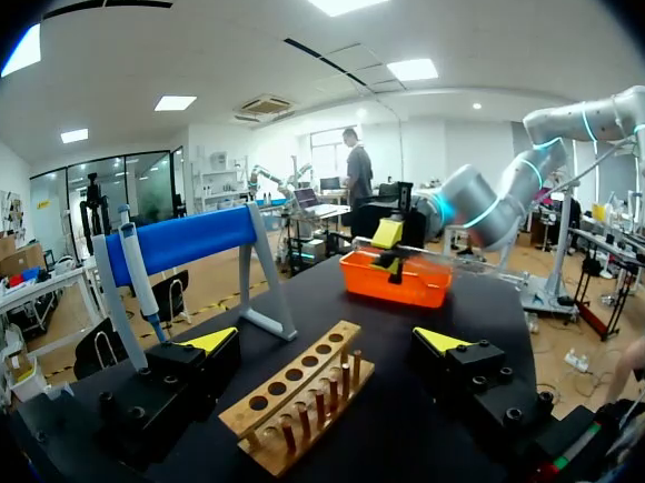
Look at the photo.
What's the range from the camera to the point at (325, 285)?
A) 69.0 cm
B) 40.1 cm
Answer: A
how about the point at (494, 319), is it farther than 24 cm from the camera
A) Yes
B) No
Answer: A
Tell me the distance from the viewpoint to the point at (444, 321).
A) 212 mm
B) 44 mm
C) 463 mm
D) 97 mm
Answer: C
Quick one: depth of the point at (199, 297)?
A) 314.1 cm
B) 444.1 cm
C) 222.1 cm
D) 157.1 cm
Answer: C
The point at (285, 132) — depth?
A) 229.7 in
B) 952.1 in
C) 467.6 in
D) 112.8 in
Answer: A
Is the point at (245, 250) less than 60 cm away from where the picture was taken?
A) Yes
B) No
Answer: A
